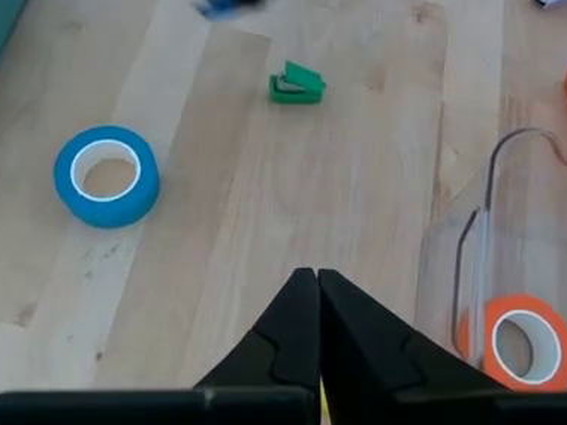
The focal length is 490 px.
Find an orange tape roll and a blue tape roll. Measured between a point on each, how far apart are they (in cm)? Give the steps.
Orange tape roll: pixel (522, 309), depth ≈ 29.2 cm
Blue tape roll: pixel (100, 144), depth ≈ 30.7 cm
Offset in the image plane ≈ 28.0 cm
Depth offset = 30.7 - 29.2 = 1.5 cm
Straight-line distance = √(offset in the image plane² + depth offset²) = √(28.0² + 1.5²) = 28.0 cm
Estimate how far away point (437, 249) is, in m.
0.331
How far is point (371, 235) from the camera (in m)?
0.329
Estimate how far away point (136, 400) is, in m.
0.036
